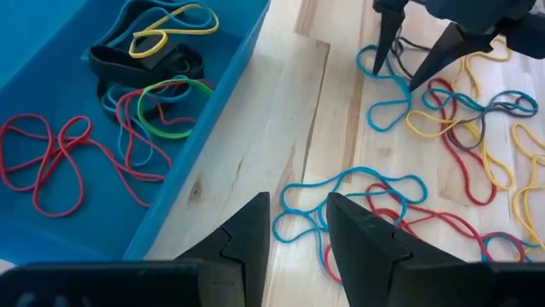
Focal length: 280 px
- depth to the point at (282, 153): 24.8 cm
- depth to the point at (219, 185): 22.8 cm
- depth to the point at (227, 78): 19.5 cm
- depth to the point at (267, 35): 29.5 cm
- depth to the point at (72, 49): 24.6 cm
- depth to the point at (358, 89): 29.1 cm
